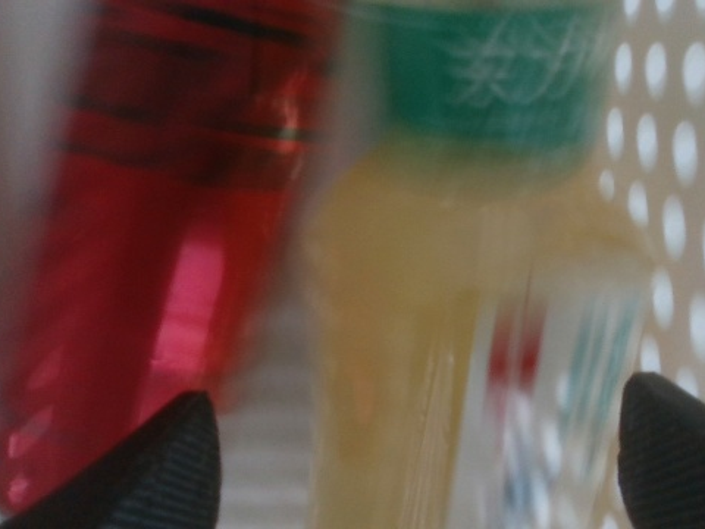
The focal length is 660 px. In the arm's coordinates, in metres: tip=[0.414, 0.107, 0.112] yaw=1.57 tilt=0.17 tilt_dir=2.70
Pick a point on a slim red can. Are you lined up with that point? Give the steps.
Slim red can: at (154, 221)
Spot straight below the gripper: (396, 292)
Offset right in the image ≈ -0.068 m
Offset up in the image ≈ 0.029 m
Image right, in the arm's axes = (cos(yaw), sin(yaw)) = (cos(1.57), sin(1.57)) = (0.001, 1.000)
Image up, in the arm's axes = (-sin(yaw), cos(yaw)) = (-1.000, 0.001)
Move = offset right × image right + offset up × image up = -0.068 × (0.001, 1.000) + 0.029 × (-1.000, 0.001) = (-0.029, -0.068) m
Goal = tip + move = (0.414, 0.107) + (-0.029, -0.068) = (0.385, 0.039) m
Length of the move = √((-0.029)² + (-0.068)²) = 0.074 m
Lined up (within 0.02 m)? 0.074 ≥ 0.02, so no
